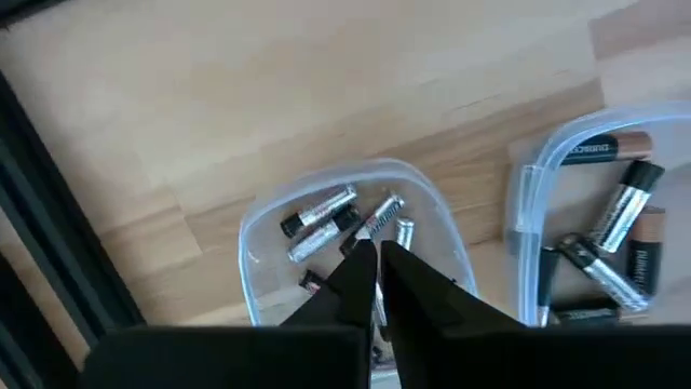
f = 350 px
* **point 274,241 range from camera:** 19.4 centimeters
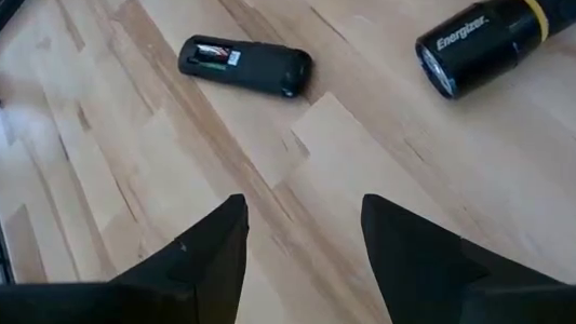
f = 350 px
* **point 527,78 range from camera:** 22.9 centimeters
